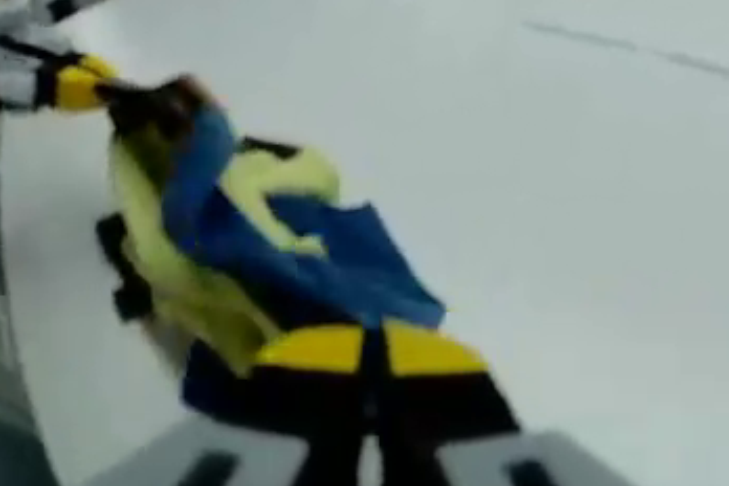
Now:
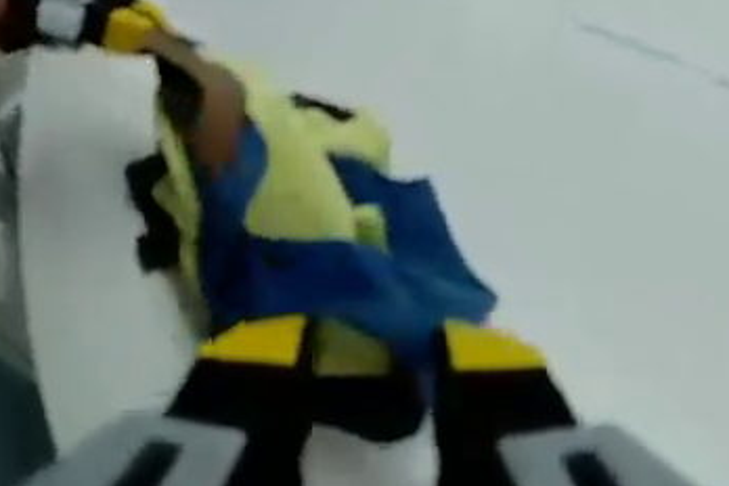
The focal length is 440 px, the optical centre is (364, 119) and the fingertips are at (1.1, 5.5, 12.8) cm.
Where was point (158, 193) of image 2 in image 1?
[124, 247]
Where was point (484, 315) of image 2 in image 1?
[434, 325]
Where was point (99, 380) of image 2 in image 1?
[96, 427]
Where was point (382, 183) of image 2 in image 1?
[328, 213]
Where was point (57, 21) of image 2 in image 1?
[12, 88]
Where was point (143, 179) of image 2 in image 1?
[112, 234]
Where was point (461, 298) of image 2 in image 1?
[411, 312]
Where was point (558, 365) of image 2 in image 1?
[508, 369]
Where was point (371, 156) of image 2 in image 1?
[319, 188]
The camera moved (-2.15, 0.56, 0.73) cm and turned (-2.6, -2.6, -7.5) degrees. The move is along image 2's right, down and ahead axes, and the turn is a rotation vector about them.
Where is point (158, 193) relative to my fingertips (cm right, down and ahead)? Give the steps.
Same point in image 1: (124, 247)
Lens distortion: too large to triangulate
Depth ≈ 22.2 cm
Right of the camera ≈ -11.4 cm
Down from the camera ≈ 4.1 cm
Offset = (right, down, depth) - fingertips = (-11.4, 4.1, 22.2) - (1.1, 5.5, 12.8) = (-12.5, -1.4, 9.4) cm
If I closed now, would that point be between the fingertips? no
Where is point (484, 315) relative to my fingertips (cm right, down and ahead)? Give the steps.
Same point in image 1: (434, 325)
Lens distortion: too large to triangulate
Depth ≈ 16.5 cm
Right of the camera ≈ 5.0 cm
Down from the camera ≈ 8.1 cm
Offset = (right, down, depth) - fingertips = (5.0, 8.1, 16.5) - (1.1, 5.5, 12.8) = (3.9, 2.6, 3.7) cm
If I closed now, would that point be between the fingertips? no
